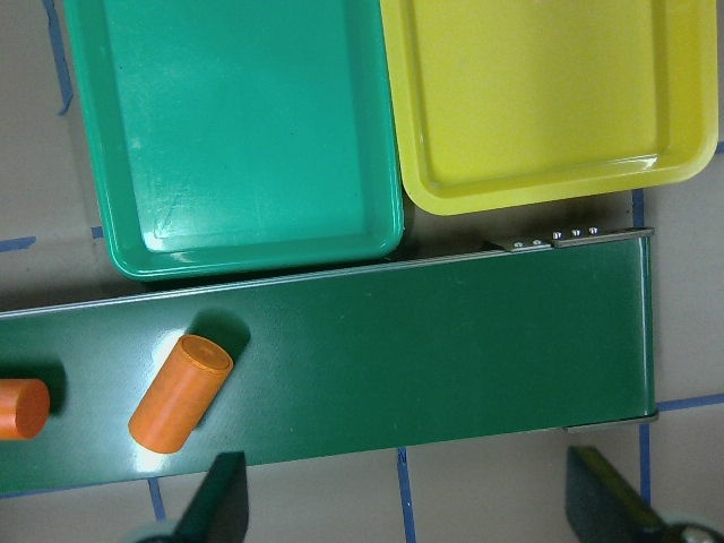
What distance separates the spot at 76,490 from the camera, in cm? Answer in JSON. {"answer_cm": 51.6}
What distance separates the spot at 653,240 from the camera, in cm? Answer in JSON. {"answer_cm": 47.8}
What distance separates the spot at 218,467 from the camera, in cm? Answer in JSON. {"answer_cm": 13.4}
What distance separates the spot at 420,466 from the camera, in cm? Answer in JSON. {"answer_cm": 51.5}
What distance separates the spot at 329,299 from the camera, in cm? Answer in JSON. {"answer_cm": 41.2}
What distance separates the spot at 23,252 from the camera, in cm? Answer in JSON. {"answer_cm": 47.2}
In the actual world, the spot at 23,252 is how far from the spot at 420,466, in cm? Answer in JSON. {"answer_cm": 42.0}
Looking at this photo, what's the depth of the spot at 148,22, in cm? Answer in JSON. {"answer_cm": 43.4}
